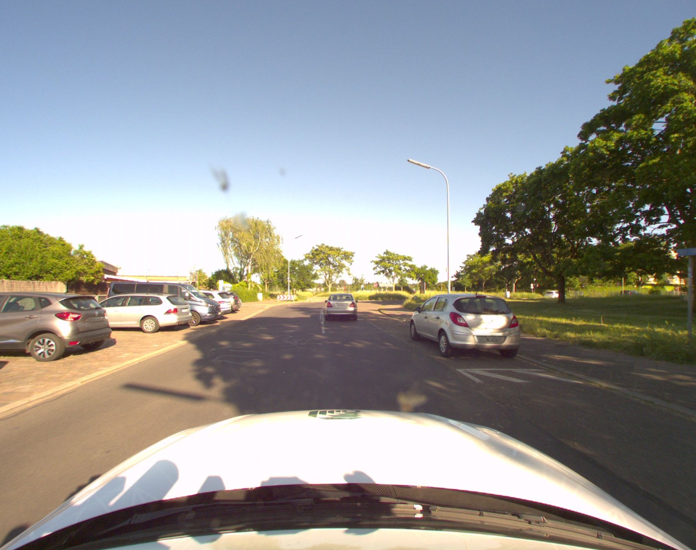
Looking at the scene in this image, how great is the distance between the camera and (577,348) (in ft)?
27.4

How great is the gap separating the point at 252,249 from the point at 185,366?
118ft

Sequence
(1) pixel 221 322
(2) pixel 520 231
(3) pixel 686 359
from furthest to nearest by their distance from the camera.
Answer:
1. (2) pixel 520 231
2. (1) pixel 221 322
3. (3) pixel 686 359

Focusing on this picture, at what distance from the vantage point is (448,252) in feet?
62.2

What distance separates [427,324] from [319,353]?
3.03 metres

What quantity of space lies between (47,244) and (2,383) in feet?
41.6

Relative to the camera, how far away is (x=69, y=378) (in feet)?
17.8

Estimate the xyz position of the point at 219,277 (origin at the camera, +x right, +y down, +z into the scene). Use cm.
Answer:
(-2166, 40, 5235)

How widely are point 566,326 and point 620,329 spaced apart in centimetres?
148

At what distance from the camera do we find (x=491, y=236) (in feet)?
108

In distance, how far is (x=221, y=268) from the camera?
53.1m

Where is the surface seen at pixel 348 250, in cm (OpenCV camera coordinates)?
(-30, -549, 7603)

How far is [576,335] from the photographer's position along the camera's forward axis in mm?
9884

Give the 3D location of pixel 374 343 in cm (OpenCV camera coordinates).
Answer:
(73, 199, 937)

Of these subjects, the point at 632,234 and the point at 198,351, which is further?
the point at 632,234

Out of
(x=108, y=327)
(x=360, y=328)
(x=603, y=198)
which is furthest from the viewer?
(x=603, y=198)

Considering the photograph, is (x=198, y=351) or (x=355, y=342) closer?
(x=198, y=351)

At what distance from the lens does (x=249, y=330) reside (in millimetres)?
12487

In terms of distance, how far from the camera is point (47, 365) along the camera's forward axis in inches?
253

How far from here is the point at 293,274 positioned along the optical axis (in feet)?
167

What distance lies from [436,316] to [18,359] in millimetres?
9990

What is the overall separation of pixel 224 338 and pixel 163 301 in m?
3.43

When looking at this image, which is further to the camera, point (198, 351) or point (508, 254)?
point (508, 254)
